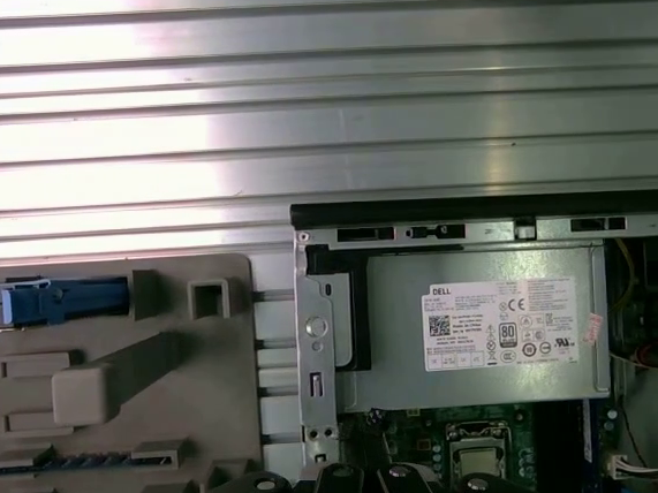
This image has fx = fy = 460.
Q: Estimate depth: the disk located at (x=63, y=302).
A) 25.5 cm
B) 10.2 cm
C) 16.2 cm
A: A) 25.5 cm
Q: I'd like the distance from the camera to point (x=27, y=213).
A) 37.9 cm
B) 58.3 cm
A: A) 37.9 cm
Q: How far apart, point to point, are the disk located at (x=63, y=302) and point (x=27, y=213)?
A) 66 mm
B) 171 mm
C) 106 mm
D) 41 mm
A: B) 171 mm
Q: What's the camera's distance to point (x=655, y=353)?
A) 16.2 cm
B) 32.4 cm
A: B) 32.4 cm
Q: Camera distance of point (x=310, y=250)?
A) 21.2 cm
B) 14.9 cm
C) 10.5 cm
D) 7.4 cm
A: A) 21.2 cm
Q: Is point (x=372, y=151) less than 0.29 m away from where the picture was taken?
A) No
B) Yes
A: A) No
